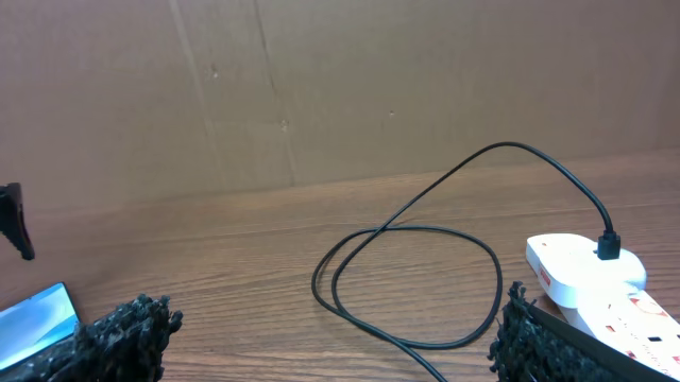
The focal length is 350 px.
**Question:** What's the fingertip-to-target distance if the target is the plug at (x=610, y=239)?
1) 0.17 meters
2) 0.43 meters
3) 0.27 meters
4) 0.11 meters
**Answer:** 3

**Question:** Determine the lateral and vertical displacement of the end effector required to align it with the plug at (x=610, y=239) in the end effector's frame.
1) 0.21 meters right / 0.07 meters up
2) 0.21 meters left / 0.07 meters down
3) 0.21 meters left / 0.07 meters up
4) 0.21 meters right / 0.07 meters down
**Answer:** 4

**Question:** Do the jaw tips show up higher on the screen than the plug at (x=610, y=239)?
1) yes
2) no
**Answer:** 2

